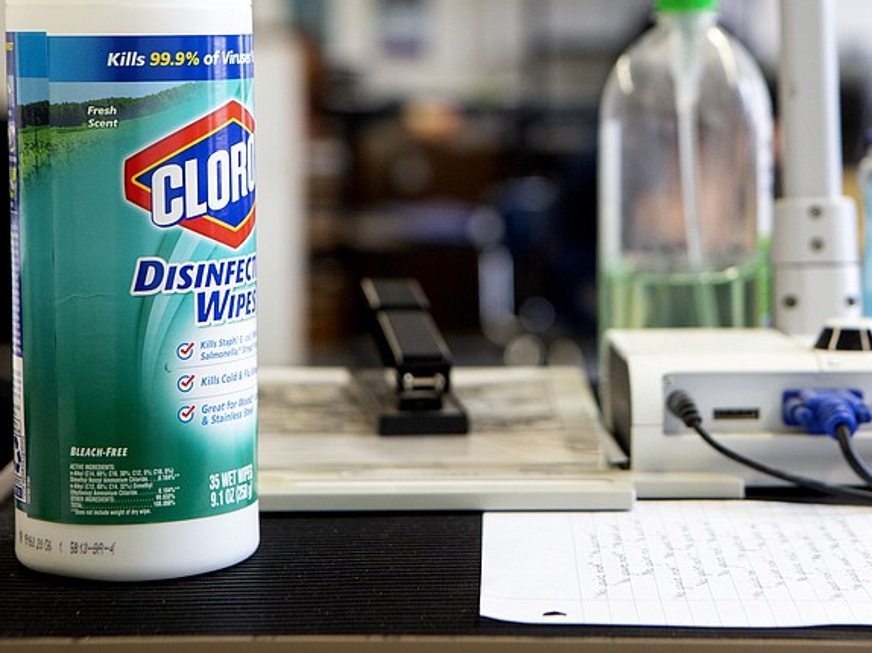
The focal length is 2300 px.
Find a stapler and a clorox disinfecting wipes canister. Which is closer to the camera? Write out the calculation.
Stapler: pixel (409, 363), depth ≈ 95.1 cm
Clorox disinfecting wipes canister: pixel (134, 261), depth ≈ 77.8 cm
Compare the depths: 77.8 < 95.1
Closer: clorox disinfecting wipes canister
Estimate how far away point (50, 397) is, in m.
0.784
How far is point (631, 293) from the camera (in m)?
1.061
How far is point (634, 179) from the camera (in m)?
1.113
